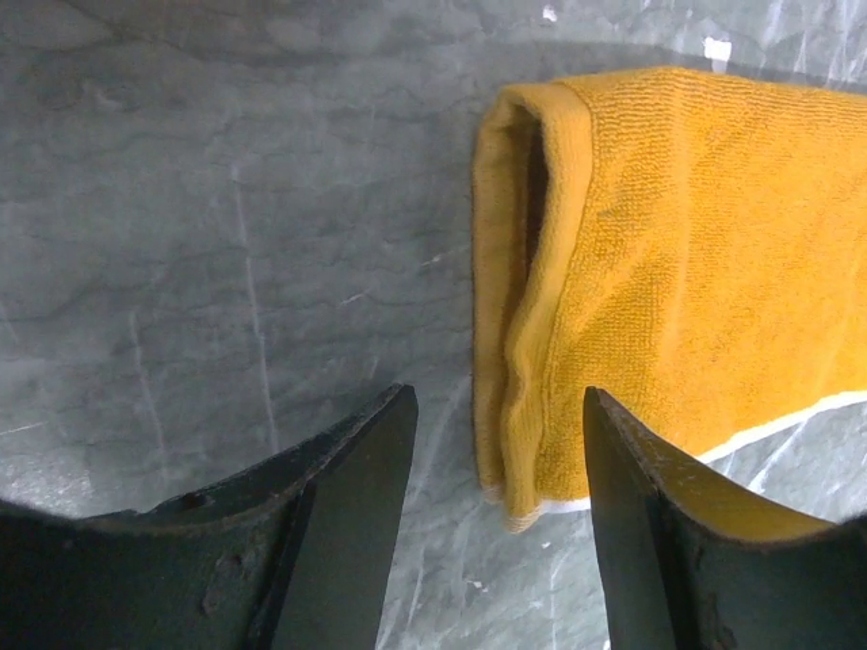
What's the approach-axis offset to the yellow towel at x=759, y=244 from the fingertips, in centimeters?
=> Moving straight along its axis, the tool tip reaches the level of the yellow towel at x=759, y=244 after 6.8 centimeters.
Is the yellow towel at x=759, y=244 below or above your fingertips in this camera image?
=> The yellow towel at x=759, y=244 appears above the fingertips in the camera image.
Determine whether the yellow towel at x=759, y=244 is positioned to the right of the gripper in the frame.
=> Yes
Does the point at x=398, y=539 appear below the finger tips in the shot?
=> Yes.
